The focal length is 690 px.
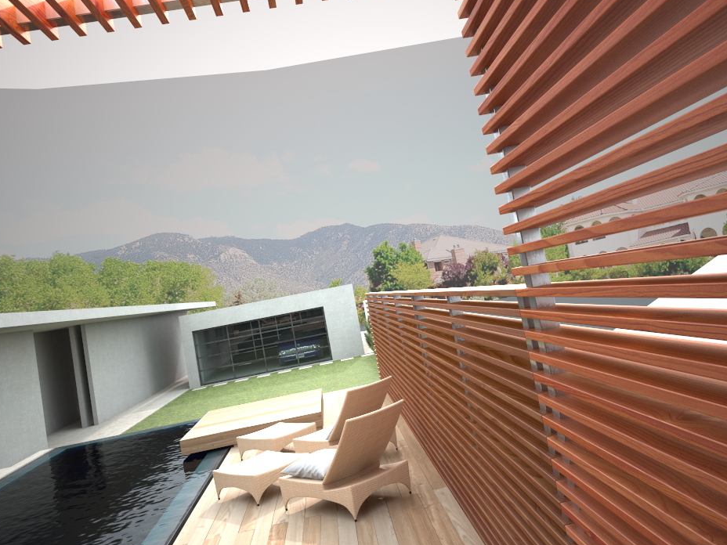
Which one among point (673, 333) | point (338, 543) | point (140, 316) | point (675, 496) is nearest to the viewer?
point (673, 333)

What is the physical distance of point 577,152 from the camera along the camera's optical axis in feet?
6.64

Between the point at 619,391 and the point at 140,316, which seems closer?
the point at 619,391

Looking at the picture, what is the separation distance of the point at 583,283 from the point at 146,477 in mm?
8226

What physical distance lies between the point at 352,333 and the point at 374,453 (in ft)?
69.2

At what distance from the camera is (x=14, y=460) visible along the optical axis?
1549cm

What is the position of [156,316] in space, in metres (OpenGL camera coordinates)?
(-8.80, -1.85, -29.90)

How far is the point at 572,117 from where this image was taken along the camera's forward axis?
192cm

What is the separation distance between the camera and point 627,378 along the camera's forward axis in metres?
1.92

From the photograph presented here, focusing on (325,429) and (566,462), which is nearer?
(566,462)

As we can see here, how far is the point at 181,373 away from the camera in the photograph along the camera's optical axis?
33.0 metres

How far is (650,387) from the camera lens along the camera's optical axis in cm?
178

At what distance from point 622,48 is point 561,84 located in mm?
322

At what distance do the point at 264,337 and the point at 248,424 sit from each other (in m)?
17.3

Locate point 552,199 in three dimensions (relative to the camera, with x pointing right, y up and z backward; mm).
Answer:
(700, 271, -2534)

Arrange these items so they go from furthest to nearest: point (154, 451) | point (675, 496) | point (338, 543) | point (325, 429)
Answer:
point (154, 451), point (325, 429), point (338, 543), point (675, 496)

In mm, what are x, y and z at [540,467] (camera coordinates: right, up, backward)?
(759, -830, -3034)

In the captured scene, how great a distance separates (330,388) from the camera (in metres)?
19.0

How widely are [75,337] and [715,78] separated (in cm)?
2201

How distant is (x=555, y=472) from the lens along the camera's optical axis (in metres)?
2.93

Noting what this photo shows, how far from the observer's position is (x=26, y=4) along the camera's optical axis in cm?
246

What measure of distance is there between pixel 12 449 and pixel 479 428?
14.2 m
